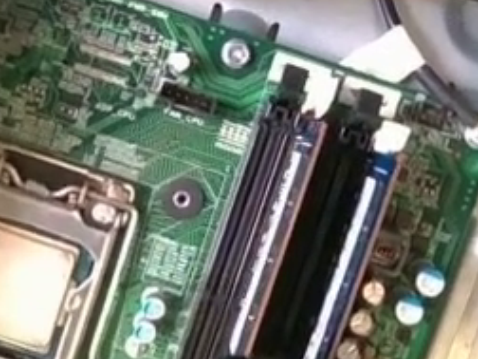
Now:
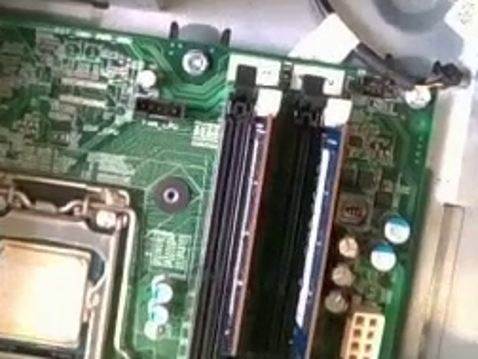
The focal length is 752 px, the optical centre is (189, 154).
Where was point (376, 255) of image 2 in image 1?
[402, 306]
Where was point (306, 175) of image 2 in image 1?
[340, 203]
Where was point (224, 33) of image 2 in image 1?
[272, 26]
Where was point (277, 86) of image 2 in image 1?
[331, 96]
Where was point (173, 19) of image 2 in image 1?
[217, 1]
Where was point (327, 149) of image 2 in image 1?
[372, 177]
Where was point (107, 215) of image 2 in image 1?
[105, 209]
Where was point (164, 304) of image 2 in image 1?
[152, 320]
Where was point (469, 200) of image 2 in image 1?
out of view
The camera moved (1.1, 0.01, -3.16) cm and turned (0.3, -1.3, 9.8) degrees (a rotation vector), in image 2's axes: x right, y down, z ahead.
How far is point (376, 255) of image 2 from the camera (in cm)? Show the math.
Same point in image 1: (402, 306)
Lens distortion: small
Without the rotation = (402, 306) rotated by (-0.3, 1.3, -9.8) degrees = (444, 271)
Shift in x = 444 - 376 = 68 px
Pixels from centre = 444 - 189 = 255 px
Depth = (focal length * move right - pixels from centre * move ahead) / shift = (752 * 1.1 - 255 * (-3.16)) / 68 = (827.2 - (-805.8)) / 68 = 1633 / 68 = 24.0 cm
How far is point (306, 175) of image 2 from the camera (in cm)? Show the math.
Same point in image 1: (340, 203)
Lens distortion: small
Without the rotation = (340, 203) rotated by (-0.3, 1.3, -9.8) degrees = (364, 179)
Shift in x = 364 - 306 = 58 px
Pixels from centre = 364 - 189 = 175 px
Depth = (focal length * move right - pixels from centre * move ahead) / shift = (752 * 1.1 - 175 * (-3.16)) / 58 = (827.2 - (-553)) / 58 = 1380.2 / 58 = 23.8 cm
